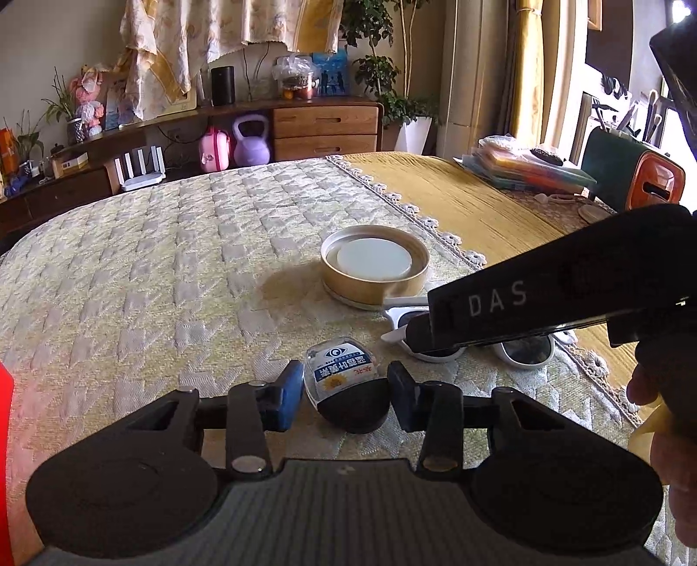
[INFO] point (381, 133) depth from viewpoint (feet): 4.8
[INFO] Euclidean distance point (388, 132) to point (84, 392) (feet): 5.3
[INFO] sensor-to-point (388, 132) distance (feet): 4.8
